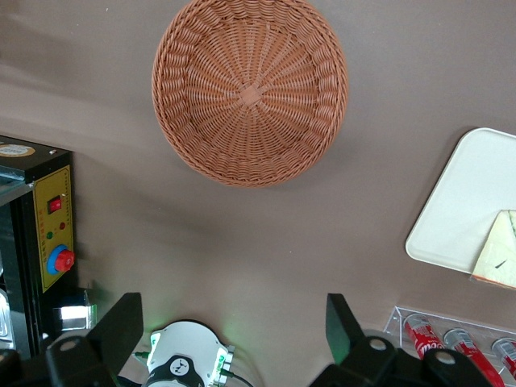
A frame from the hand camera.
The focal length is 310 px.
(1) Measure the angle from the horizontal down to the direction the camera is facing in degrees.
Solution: 67°
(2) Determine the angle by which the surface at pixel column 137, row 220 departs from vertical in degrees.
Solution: 90°
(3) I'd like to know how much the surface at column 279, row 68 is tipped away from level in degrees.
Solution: 1°
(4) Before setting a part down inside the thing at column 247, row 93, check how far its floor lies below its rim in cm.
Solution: 4.4 cm
